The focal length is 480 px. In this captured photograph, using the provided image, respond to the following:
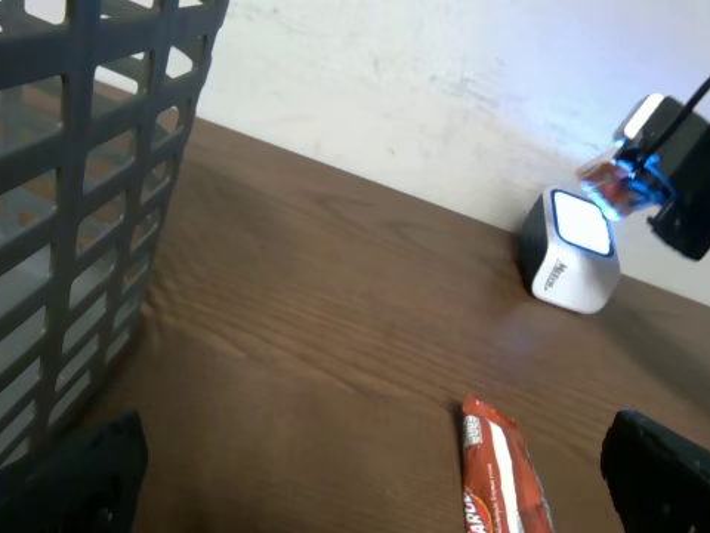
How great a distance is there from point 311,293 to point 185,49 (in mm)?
242

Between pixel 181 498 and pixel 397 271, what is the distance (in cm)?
27.7

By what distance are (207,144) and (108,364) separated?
0.346 m

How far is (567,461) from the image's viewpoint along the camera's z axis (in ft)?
1.093

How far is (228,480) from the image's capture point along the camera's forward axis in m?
0.246

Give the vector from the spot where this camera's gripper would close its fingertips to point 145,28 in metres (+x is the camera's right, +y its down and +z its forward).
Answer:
(-0.057, -0.096, 0.032)

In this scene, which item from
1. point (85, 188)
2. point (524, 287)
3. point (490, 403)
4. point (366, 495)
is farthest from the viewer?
point (524, 287)

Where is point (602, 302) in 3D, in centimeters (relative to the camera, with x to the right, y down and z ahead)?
(26.0, 3.8, 49.4)

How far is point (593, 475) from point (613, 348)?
0.605 ft

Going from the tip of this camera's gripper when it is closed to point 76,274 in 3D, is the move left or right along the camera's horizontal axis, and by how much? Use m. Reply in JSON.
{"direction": "left", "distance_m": 0.089}

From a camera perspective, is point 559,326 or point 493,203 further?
point 493,203

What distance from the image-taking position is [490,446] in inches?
11.52

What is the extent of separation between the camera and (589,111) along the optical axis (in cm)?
53.3

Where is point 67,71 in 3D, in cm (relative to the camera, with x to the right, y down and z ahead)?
(-6.2, -4.2, 10.6)

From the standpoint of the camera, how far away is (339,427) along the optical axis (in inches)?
11.58

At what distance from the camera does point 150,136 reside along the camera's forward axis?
0.160m

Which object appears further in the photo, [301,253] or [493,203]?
[493,203]

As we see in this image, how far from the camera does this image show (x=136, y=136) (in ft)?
0.496

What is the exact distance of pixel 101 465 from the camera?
0.087 metres

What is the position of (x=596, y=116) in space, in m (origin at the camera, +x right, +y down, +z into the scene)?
(0.275, -0.171, 0.534)

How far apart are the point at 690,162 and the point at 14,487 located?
0.439 meters

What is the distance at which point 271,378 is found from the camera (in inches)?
12.13

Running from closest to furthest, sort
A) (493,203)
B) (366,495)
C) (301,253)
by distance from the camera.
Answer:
(366,495) < (301,253) < (493,203)

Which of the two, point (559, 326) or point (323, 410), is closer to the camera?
point (323, 410)

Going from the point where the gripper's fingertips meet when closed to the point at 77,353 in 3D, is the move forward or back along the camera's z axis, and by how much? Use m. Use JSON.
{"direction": "forward", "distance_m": 0.089}

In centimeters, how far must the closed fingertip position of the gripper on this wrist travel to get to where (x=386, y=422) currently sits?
22.5

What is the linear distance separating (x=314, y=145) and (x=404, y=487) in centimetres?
42.5
